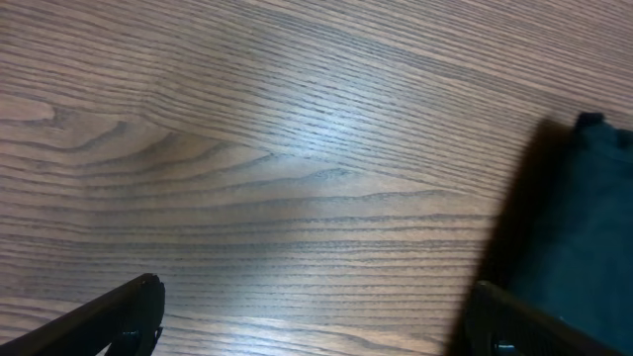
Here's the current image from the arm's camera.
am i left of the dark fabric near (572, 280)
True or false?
True
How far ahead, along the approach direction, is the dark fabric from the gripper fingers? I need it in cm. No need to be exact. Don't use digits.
Ten centimetres
